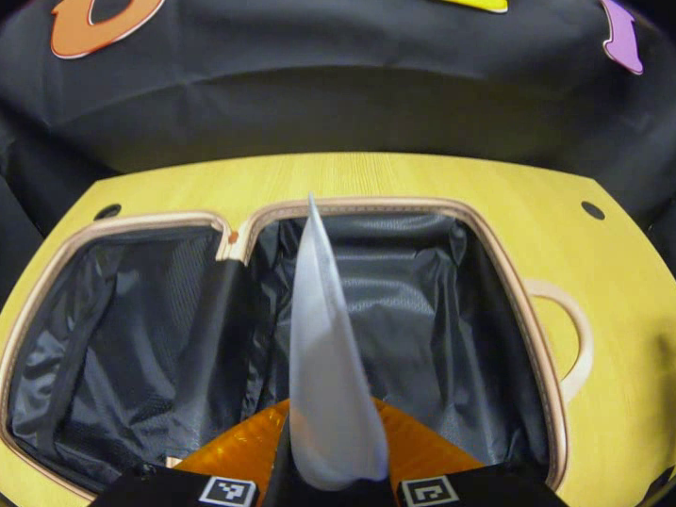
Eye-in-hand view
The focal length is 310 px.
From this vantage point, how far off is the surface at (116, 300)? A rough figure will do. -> 21 centimetres
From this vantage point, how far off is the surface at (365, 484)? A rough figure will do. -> 6 centimetres
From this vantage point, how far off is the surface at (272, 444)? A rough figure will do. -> 9 centimetres
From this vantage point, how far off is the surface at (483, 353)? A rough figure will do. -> 21 centimetres
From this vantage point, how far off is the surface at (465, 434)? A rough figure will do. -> 17 centimetres
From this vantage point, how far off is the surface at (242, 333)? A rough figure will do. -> 19 centimetres
